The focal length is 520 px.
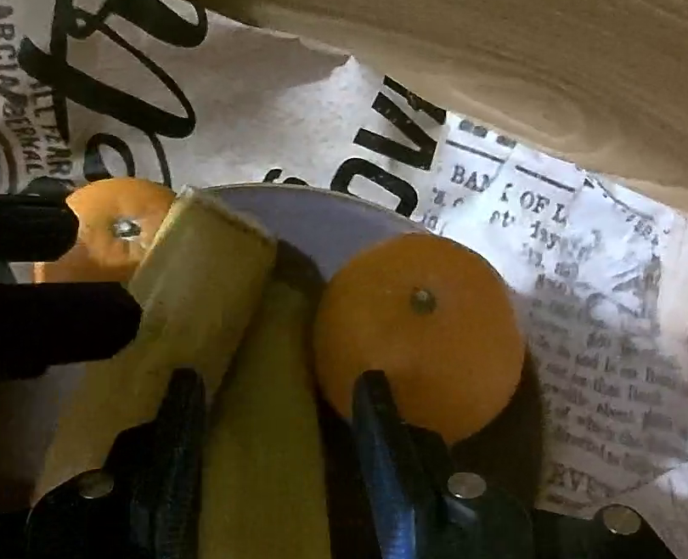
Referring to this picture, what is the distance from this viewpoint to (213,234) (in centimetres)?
13.4

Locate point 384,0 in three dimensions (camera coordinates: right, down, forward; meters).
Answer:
(0.022, -0.130, 0.221)

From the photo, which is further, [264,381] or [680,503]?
[680,503]

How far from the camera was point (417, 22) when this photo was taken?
0.730ft

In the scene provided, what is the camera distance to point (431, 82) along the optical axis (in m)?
0.241

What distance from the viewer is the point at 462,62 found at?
0.746 ft

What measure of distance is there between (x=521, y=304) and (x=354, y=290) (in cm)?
11.2

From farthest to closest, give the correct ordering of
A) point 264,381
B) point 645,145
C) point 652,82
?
point 645,145 > point 652,82 > point 264,381

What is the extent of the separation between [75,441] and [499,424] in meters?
0.131

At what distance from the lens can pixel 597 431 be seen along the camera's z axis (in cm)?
19.1

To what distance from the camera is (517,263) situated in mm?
241

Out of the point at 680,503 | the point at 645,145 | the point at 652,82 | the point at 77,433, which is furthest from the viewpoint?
the point at 645,145

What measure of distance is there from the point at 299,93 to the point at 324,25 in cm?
4.9

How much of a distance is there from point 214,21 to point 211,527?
182mm

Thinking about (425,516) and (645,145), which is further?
(645,145)

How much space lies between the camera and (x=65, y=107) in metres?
0.203

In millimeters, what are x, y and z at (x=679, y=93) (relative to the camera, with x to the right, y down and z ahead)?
(150, -78, 185)

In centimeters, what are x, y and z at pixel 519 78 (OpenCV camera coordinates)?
(8.3, -9.1, 22.1)

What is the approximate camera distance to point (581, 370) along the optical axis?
0.692ft

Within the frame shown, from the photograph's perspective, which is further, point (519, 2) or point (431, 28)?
point (431, 28)

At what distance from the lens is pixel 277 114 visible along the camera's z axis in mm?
230

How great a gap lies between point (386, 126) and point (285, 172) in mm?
52

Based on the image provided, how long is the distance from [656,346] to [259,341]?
0.185m
